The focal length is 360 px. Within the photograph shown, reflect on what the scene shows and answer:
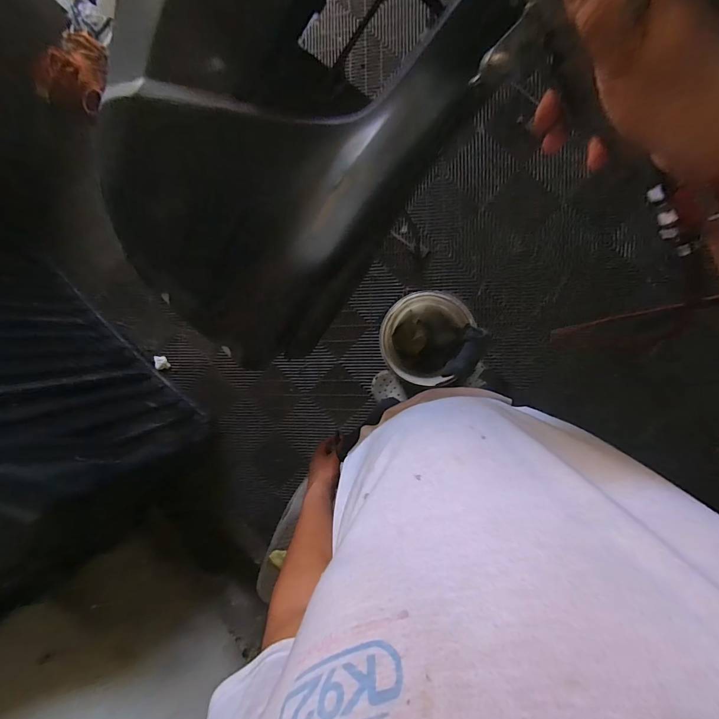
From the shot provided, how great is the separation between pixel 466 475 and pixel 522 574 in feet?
0.329

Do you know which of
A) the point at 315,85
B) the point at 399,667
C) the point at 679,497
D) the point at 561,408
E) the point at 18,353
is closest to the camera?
the point at 399,667

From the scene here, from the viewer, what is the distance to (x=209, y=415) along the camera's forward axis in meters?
1.636

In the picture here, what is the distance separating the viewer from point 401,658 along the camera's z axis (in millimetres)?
199

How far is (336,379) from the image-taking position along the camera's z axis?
1.520 meters

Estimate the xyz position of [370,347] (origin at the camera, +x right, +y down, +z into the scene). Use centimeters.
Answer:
(4.5, -4.7, 148.5)

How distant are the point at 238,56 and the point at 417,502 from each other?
569 millimetres

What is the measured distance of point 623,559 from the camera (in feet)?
0.722

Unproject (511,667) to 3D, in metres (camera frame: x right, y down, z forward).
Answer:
(0.075, 0.153, 0.181)

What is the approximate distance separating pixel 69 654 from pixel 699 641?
176.1 centimetres

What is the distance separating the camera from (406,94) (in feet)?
1.428

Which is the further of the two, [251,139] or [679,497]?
[251,139]

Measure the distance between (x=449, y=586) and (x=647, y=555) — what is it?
121 mm

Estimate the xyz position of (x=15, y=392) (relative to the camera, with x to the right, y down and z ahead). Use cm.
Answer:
(-105.9, 10.3, 112.3)

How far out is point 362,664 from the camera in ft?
0.671

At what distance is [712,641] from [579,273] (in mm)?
1274

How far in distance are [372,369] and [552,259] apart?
76.5cm

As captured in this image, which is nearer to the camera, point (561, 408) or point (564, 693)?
point (564, 693)

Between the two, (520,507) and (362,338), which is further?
(362,338)

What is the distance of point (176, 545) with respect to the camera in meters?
1.584

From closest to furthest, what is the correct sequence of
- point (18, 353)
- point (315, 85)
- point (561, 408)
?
point (315, 85)
point (561, 408)
point (18, 353)

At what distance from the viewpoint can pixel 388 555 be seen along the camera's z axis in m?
0.264

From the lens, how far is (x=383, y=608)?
0.745 ft
